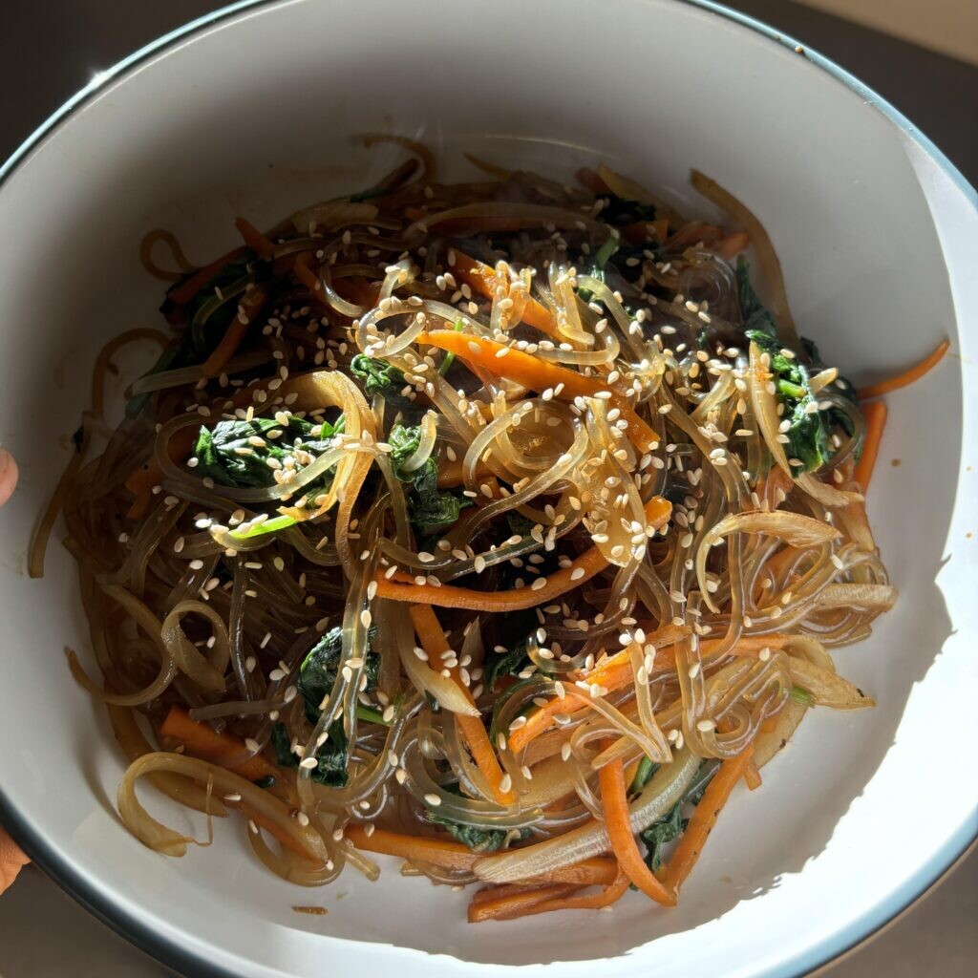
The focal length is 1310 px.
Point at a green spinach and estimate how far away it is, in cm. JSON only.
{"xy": [256, 449], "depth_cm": 25.6}
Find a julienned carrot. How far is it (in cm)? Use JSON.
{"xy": [516, 596], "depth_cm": 25.0}
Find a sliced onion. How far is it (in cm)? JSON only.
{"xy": [594, 830], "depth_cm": 26.5}
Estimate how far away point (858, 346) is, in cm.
29.4
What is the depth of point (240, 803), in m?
0.265
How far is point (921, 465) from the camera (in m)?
0.283
